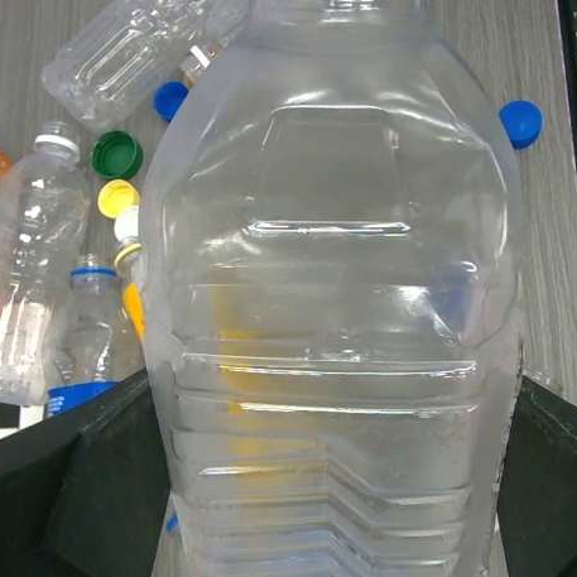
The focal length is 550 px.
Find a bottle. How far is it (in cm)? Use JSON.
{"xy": [5, 371], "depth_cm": 35.6}
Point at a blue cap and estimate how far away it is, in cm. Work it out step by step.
Location: (522, 119)
Edges: (515, 102), (531, 143)
Apparent size = √((531 − 515)² + (143 − 102)²) = 44 px
Physical size ≈ 3.0 cm
Depth = focal length × physical size ÷ apparent size = 550 × 3.0 ÷ 44 = 37.5 cm
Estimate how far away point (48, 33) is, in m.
0.476
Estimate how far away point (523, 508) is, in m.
0.112
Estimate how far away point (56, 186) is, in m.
0.395
